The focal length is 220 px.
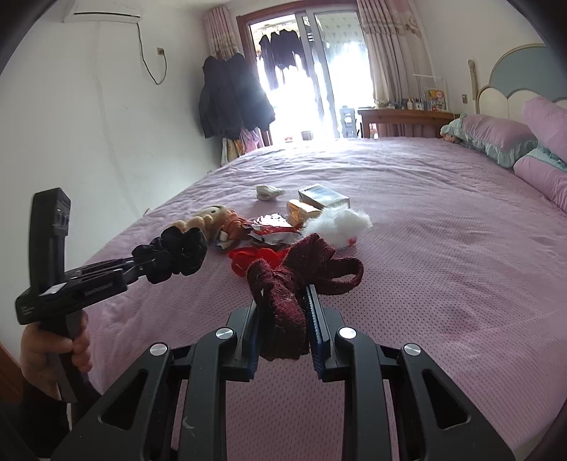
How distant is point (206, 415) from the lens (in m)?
0.038

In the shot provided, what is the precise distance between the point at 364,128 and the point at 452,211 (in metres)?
1.756

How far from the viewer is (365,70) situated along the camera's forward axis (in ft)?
6.077

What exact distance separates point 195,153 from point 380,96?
2075 millimetres

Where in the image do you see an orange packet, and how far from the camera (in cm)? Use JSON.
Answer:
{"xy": [301, 211], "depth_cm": 34.8}

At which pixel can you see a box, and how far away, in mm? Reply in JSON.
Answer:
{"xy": [323, 197], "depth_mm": 393}

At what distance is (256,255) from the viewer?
0.279 m

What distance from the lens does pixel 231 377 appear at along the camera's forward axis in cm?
6.2

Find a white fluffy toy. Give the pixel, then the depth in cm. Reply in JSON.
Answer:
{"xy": [337, 222], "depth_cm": 27.0}

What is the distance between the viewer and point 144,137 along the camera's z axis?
134.6 cm

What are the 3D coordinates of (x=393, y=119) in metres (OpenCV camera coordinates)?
(1.039, -1.107, 1.624)

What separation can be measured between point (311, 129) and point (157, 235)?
101.90 inches

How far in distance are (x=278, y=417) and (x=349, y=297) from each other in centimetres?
15.0

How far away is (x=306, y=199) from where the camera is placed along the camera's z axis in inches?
16.55

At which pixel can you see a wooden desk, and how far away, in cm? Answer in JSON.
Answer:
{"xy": [400, 119], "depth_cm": 160.4}

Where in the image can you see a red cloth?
(252, 259)

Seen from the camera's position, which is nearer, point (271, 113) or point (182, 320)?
point (182, 320)

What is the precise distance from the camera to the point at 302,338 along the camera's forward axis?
90 mm

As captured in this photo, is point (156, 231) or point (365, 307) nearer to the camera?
point (365, 307)

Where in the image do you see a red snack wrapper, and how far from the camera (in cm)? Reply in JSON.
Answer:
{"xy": [271, 232], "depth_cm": 30.1}

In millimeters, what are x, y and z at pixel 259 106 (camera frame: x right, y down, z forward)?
(-258, -1446, 2082)

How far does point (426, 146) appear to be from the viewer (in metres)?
0.953

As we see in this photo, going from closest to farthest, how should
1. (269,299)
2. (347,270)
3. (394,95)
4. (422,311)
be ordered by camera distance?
(269,299) → (347,270) → (422,311) → (394,95)
